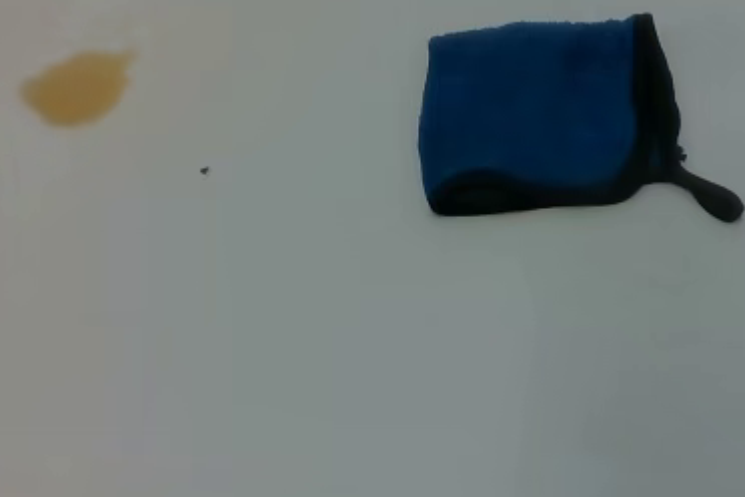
**Question:** Fingers open to 4.2 inches. Is the stain too wide for them? True or false?
**Answer:** false

**Question:** With the rag as the goal, is the required motion of the stain to the left or to the right in the image?
**Answer:** right

